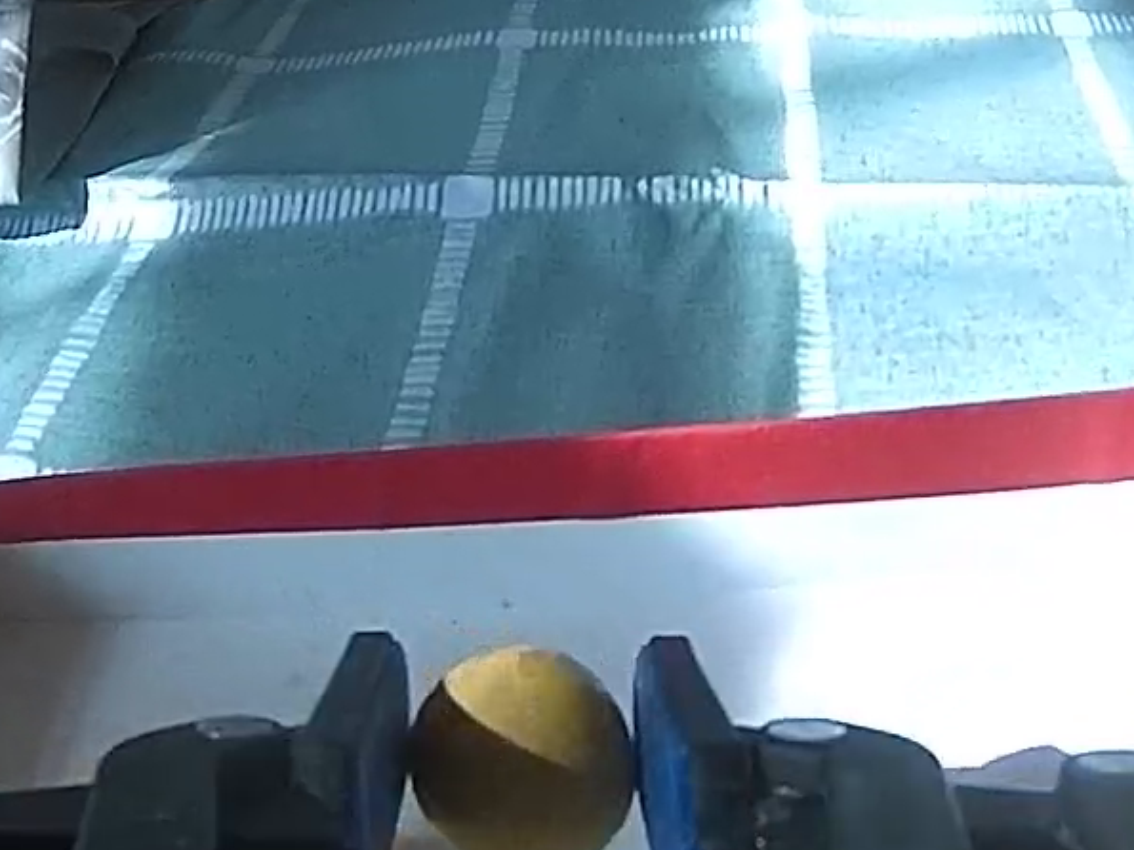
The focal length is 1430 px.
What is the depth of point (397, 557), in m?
0.25
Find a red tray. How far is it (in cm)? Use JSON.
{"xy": [727, 454], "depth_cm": 24.4}
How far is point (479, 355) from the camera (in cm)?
32.2
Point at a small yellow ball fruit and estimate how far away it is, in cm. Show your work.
Pixel: (517, 767)
Edges: (447, 839), (601, 685)
Apparent size = sqrt((601 - 447)^2 + (839 - 685)^2) = 218 px
Actual size: about 2.0 cm
Distance from the camera = focal length * actual size / apparent size = 1430 * 2.0 / 218 = 13.1 cm
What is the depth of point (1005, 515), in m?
0.24
